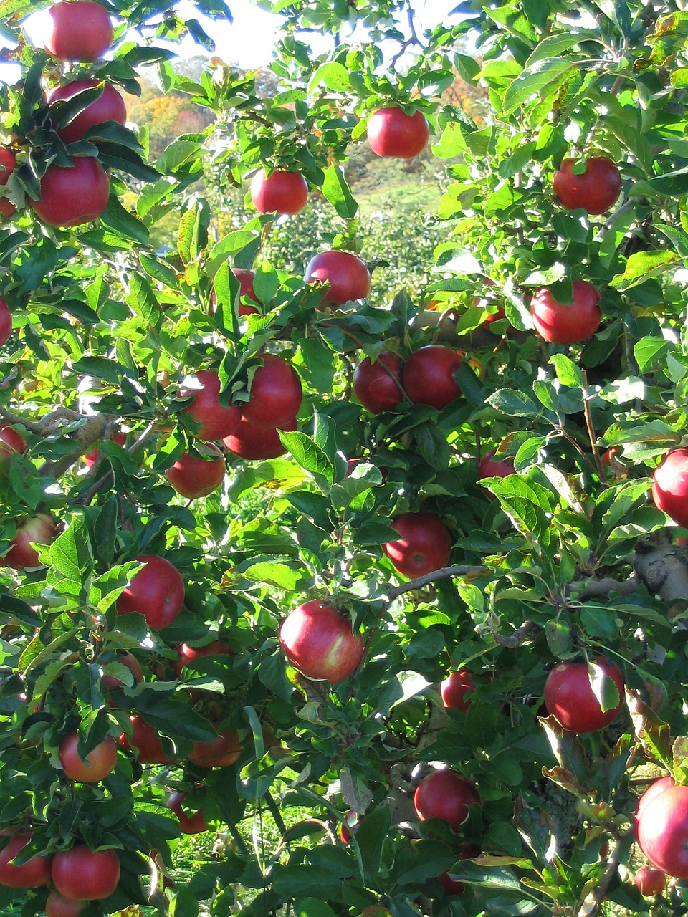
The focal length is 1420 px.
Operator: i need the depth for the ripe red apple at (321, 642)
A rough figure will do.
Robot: 1.3 metres.
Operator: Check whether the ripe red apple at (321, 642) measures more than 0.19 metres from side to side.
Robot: No.
